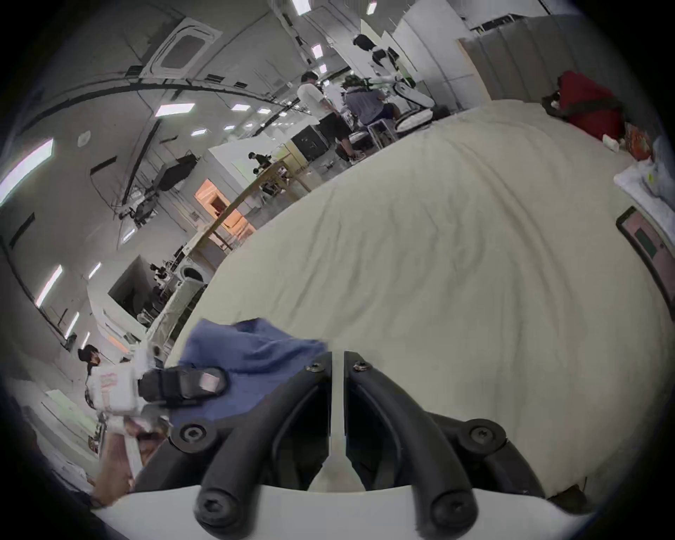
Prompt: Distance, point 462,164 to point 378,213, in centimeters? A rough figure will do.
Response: 23cm

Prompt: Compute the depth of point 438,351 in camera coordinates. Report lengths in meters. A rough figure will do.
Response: 0.17m

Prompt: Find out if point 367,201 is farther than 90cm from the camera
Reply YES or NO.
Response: NO

